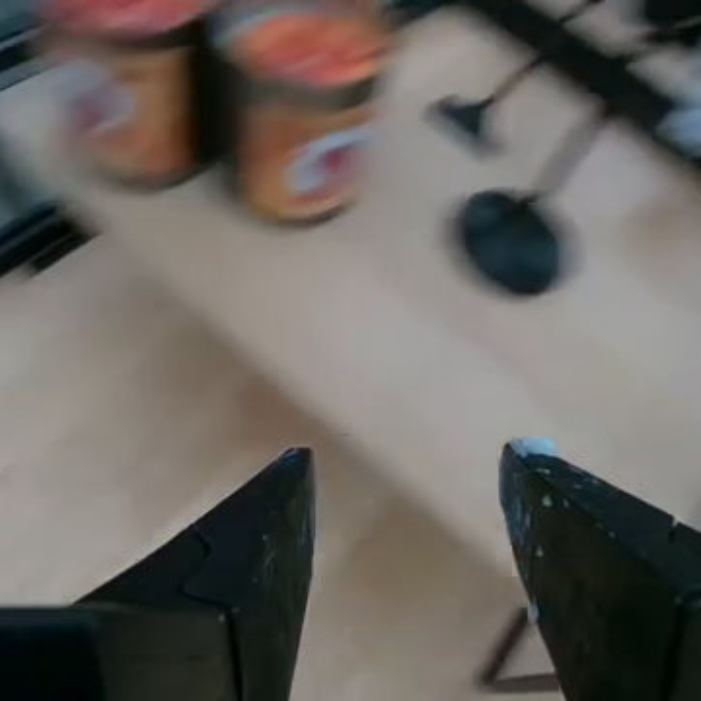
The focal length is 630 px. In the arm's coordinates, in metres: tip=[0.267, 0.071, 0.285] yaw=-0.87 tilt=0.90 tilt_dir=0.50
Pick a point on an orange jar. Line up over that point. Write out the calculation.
Orange jar: at (127, 45)
Going straight down, the gripper lands at: (241, 641)
Gap right in the image ~ -0.081 m
Gap up in the image ~ 0.188 m
Image right, in the arm's axes = (cos(yaw), sin(yaw)) = (cos(-0.87), sin(-0.87)) = (0.645, -0.764)
Image up, in the arm's axes = (-sin(yaw), cos(yaw)) = (0.764, 0.645)
Move = gap right * image right + gap up * image up = -0.081 * (0.645, -0.764) + 0.188 * (0.764, 0.645) = (0.091, 0.183) m
Target = tip + move = (0.267, 0.071) + (0.091, 0.183) = (0.358, 0.254) m
Length of the move = sqrt(0.091**2 + 0.183**2) = 0.204 m
Lined up before the move (within 0.02 m)? 0.204 >= 0.02, so no
